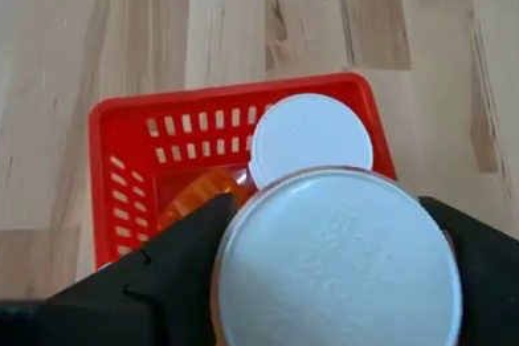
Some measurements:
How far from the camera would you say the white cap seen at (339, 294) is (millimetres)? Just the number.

73

